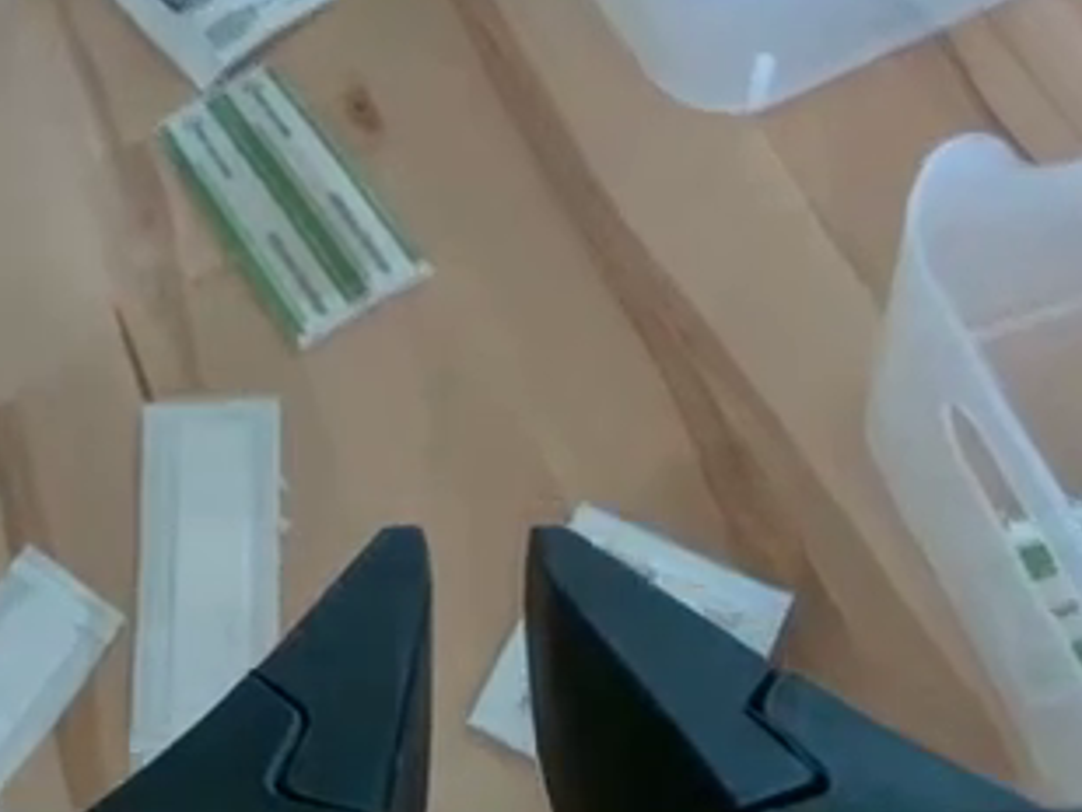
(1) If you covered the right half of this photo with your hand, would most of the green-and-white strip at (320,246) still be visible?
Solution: yes
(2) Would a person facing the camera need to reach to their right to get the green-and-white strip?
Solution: yes
